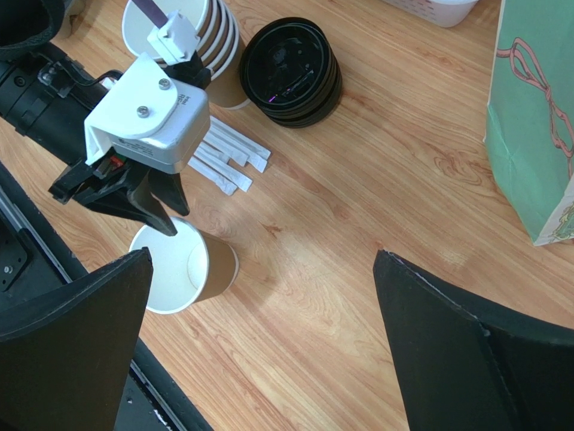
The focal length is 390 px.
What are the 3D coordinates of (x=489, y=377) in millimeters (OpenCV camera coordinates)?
(39, 31, 76)

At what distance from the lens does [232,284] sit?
422 mm

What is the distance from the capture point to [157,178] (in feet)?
1.012

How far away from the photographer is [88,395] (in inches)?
3.76

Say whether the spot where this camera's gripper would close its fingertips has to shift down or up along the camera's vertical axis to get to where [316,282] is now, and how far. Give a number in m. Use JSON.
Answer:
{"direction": "down", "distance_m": 0.051}

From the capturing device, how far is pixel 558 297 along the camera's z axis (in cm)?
33.3

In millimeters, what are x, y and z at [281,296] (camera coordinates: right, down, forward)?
(-6, 85, 404)

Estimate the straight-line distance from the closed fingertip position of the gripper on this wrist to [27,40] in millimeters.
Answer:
179

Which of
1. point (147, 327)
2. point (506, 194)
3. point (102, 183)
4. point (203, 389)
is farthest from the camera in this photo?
point (147, 327)

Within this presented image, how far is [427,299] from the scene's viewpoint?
10.3cm

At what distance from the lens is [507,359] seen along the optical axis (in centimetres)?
7.0

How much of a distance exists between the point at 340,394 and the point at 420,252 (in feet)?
0.508

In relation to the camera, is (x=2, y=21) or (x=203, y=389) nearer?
(x=2, y=21)

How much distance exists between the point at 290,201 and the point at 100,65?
354 mm

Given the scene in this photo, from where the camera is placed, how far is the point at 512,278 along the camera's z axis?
1.130 feet

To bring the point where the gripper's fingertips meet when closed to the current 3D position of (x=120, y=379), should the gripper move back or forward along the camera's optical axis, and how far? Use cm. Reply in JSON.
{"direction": "back", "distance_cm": 3.3}

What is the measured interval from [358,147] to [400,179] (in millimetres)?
54

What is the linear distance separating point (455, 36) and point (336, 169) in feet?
0.568

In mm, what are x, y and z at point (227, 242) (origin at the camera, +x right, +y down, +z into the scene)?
(-67, 30, 432)

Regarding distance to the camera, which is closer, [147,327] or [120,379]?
[120,379]

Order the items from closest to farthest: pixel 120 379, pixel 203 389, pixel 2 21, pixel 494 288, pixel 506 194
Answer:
pixel 120 379 < pixel 2 21 < pixel 506 194 < pixel 494 288 < pixel 203 389

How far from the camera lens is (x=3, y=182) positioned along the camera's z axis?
1.843ft

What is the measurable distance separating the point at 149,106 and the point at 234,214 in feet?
0.821

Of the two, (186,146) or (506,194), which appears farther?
(506,194)

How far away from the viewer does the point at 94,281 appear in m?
0.106

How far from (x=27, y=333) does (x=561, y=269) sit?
15.16 inches

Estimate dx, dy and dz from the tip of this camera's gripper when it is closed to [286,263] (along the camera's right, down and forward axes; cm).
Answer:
(0.9, 3.4, 25.9)
